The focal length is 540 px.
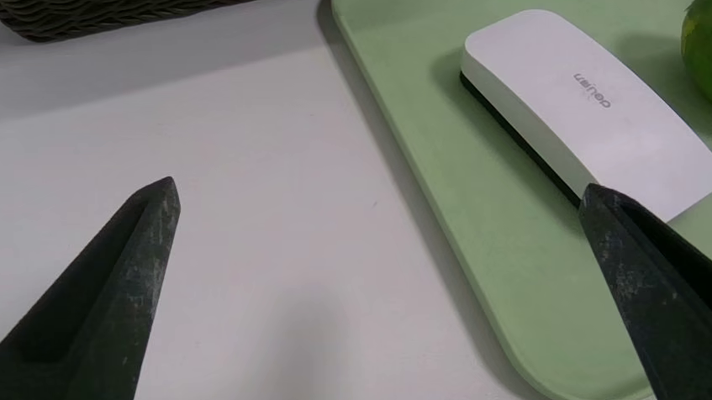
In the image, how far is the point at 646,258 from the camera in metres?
0.098

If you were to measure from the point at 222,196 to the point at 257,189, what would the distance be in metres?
0.017

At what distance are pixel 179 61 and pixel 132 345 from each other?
0.768ft

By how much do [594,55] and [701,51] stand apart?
0.053m

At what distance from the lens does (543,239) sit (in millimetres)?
251

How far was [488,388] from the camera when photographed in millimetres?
216

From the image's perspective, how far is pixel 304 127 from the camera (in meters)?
0.278

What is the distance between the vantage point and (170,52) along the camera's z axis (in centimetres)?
29.8

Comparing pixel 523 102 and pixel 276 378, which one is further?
pixel 523 102

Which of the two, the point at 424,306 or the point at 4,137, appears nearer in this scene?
the point at 424,306

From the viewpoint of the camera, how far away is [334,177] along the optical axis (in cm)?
26.3

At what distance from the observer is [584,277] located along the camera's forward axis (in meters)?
0.242

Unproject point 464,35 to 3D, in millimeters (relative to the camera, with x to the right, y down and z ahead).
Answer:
(62, -94, 316)

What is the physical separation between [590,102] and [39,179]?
25.9cm

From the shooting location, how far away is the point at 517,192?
0.262 metres

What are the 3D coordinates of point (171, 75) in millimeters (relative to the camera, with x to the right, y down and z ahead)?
(-100, -67, 289)

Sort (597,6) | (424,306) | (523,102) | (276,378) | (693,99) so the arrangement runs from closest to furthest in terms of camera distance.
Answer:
1. (276,378)
2. (424,306)
3. (523,102)
4. (693,99)
5. (597,6)

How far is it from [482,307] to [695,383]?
143mm

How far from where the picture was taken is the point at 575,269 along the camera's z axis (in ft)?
0.799

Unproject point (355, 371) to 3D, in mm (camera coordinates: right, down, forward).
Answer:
(-1, 69, 215)

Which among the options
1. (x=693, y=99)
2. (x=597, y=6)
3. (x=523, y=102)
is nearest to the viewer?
(x=523, y=102)

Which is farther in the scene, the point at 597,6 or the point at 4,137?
the point at 597,6

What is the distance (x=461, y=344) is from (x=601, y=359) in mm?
57
